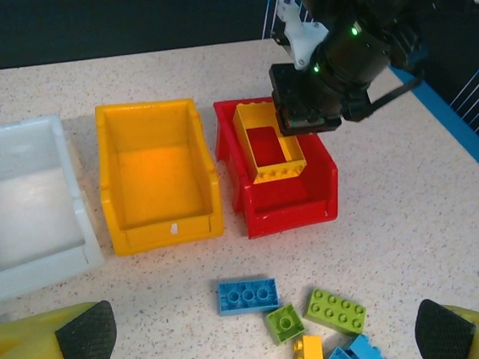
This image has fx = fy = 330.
To reach the white bin at <44, 243>, the small green brick at <331, 311> would have to move horizontally in the image, toward the left.
The answer for where the small green brick at <331, 311> is vertically in the image relative to the white bin at <44, 243> is down.
